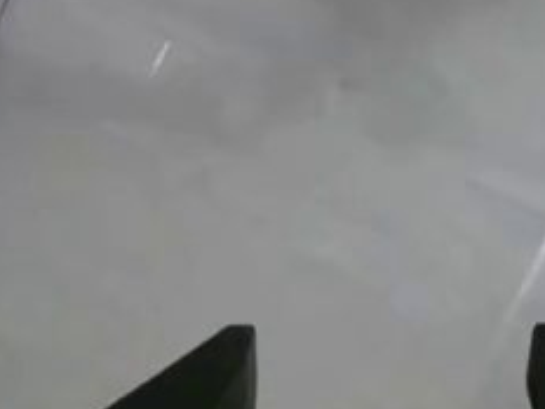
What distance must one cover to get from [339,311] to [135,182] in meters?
0.14

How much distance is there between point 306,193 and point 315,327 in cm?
6.7

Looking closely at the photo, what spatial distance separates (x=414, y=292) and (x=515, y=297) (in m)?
0.05

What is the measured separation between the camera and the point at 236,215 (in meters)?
0.39

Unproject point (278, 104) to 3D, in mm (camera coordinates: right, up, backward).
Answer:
(4, 51, -395)

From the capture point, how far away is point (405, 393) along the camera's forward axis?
33.9cm

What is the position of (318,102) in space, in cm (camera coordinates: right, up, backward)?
(2.4, 5.2, -38.6)

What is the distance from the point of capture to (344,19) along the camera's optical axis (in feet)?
1.28

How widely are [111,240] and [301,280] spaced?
116 millimetres

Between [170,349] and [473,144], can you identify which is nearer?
[473,144]

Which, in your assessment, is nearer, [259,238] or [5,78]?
[259,238]

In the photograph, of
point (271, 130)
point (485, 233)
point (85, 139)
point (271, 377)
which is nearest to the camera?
point (485, 233)

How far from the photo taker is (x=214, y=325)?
38.6 centimetres

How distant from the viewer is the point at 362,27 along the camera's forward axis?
384mm

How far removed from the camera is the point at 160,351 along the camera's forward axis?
1.300 ft

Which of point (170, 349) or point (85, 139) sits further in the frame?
point (85, 139)

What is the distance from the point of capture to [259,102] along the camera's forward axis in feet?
1.31

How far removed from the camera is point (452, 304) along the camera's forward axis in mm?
338

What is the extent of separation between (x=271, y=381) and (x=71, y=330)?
0.406 ft

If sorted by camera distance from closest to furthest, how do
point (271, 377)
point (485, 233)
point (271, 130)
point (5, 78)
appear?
1. point (485, 233)
2. point (271, 377)
3. point (271, 130)
4. point (5, 78)

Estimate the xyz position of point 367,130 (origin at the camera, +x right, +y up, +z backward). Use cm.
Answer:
(4.7, 3.6, -37.2)

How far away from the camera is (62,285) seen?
1.411 ft

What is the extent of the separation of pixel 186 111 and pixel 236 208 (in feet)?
0.21
